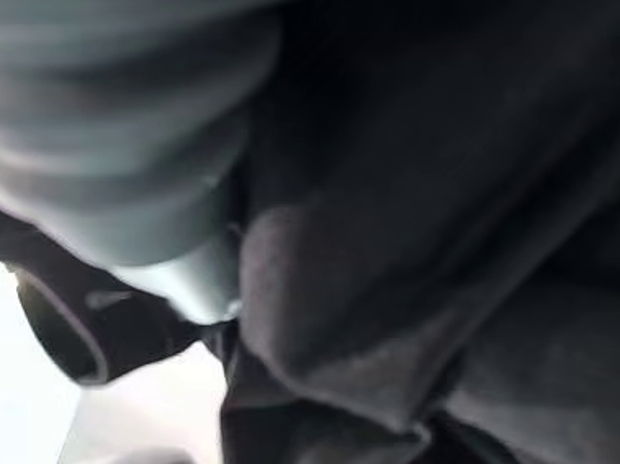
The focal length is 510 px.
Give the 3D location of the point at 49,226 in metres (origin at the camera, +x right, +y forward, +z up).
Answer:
(-0.044, 0.094, 0.001)

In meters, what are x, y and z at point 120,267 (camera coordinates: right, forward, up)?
(-0.033, 0.097, -0.006)

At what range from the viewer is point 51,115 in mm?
74

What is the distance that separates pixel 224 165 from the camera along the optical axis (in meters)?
0.083

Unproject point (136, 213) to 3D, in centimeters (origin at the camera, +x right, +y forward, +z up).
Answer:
(-2.7, 8.5, 0.3)

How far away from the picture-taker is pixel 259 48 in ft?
0.230

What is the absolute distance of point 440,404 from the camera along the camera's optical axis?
7.8 centimetres

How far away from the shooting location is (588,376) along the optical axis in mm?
71

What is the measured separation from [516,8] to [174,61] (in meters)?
0.049

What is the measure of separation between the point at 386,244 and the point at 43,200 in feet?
0.188

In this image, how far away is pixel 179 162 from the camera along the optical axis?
7.9 centimetres

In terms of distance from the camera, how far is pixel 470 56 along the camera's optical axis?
0.244 ft

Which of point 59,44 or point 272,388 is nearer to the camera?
point 59,44

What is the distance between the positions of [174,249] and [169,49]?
0.039m

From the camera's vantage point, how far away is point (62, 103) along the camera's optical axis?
0.231 feet

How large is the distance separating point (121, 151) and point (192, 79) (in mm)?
16

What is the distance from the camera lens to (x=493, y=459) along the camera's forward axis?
0.374ft

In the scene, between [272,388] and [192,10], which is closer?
[192,10]

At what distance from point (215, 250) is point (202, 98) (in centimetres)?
3.2
